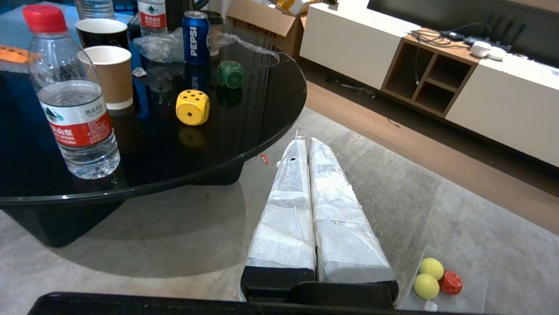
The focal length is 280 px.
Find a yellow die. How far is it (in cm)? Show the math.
Location: (192, 107)
Opposite edges: (192, 89), (192, 125)
Size in the image = 125 − 89 = 36 px
Physical size ≈ 6.6 cm
Distance from the camera = focal length × physical size / size in the image = 280 × 6.6 / 36 = 51.3 cm
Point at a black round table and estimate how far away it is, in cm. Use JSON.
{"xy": [244, 131], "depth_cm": 53.0}
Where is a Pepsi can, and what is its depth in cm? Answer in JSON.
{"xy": [196, 37], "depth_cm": 67.8}
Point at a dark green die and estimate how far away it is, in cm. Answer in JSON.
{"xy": [230, 74], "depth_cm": 63.0}
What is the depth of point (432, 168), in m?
1.333
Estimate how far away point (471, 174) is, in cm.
134.7
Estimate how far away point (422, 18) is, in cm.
173.7
